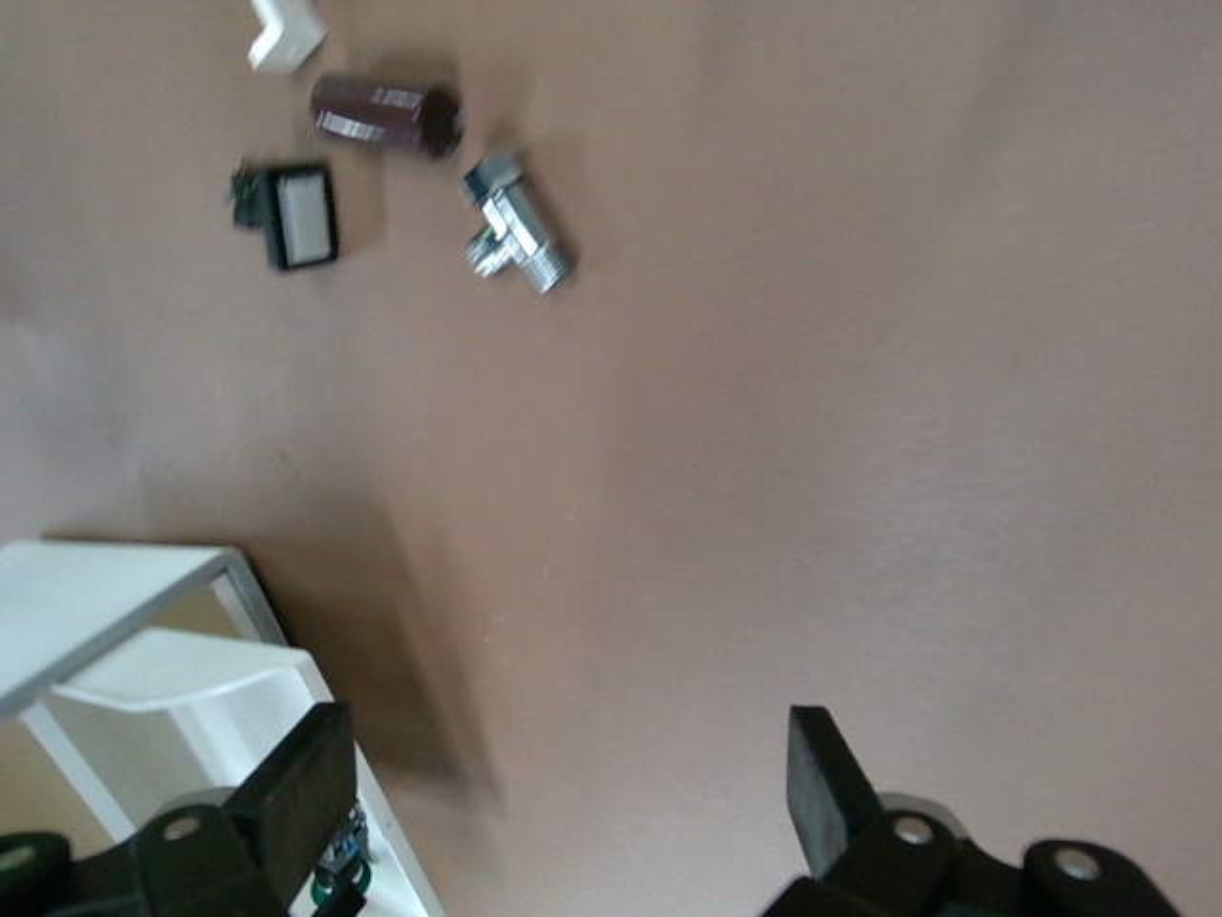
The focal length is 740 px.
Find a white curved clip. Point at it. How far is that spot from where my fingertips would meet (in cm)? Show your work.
Where the fingertips would meet: pixel (570, 746), depth ≈ 16.4 cm
White curved clip: pixel (294, 29), depth ≈ 32.6 cm
Forward = object depth − fingertip depth = 32.6 − 16.4 = 16.2 cm
Right of the fingertips ≈ -13.3 cm
Down from the fingertips ≈ -25.6 cm
Distance = √(forward² + right² + down²) = √(16.2² + (-13.3)² + (-25.6)²) = 33.1 cm
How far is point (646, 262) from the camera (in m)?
0.31
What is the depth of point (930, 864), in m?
0.10
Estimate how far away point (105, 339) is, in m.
0.52
